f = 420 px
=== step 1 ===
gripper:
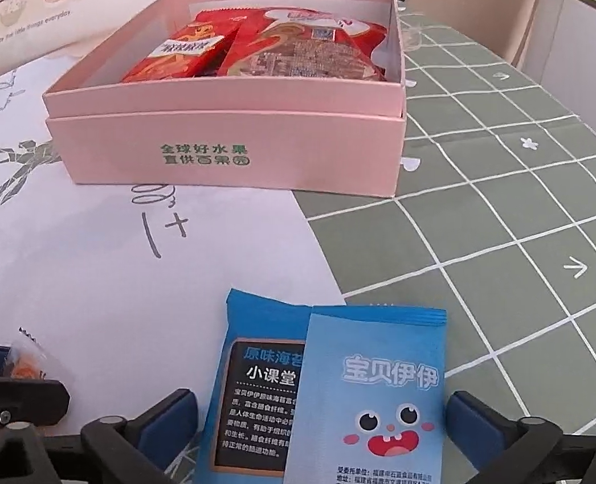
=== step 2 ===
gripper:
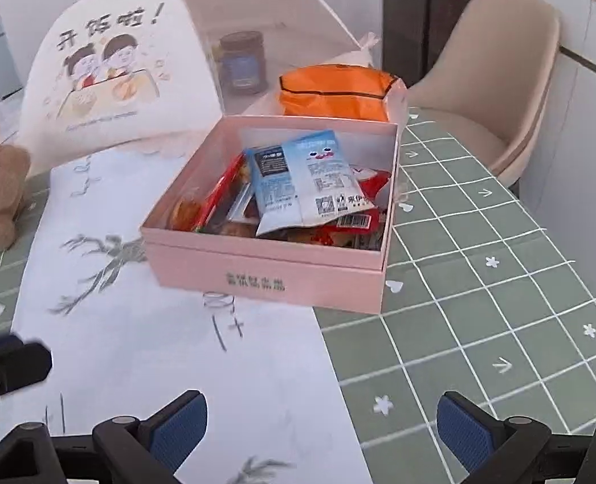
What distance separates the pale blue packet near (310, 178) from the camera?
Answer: 35.0 centimetres
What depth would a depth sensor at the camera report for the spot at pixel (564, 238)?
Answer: 113.3 centimetres
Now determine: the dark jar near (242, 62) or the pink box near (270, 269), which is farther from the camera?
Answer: The dark jar
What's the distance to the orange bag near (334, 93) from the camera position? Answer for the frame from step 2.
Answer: 51.8 centimetres
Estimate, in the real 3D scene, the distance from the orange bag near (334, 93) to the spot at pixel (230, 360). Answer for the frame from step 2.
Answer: 36.1 centimetres
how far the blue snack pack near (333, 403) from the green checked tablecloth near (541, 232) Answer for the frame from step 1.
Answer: 15.7 centimetres
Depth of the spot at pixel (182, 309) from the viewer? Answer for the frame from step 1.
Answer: 18.3 centimetres
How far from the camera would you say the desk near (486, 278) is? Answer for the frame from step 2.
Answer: 35.0 centimetres
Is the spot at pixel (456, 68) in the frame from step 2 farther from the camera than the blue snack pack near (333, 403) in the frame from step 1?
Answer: Yes
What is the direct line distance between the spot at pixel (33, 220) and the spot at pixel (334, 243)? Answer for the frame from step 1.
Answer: 18.8 centimetres
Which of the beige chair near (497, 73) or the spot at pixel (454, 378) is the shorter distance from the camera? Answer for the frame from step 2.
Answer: The spot at pixel (454, 378)
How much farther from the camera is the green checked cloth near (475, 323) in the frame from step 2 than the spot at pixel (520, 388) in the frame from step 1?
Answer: 16.8 centimetres
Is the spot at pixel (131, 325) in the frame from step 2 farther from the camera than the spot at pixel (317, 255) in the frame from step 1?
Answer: Yes
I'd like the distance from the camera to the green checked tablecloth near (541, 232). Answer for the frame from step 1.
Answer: 20.6 centimetres
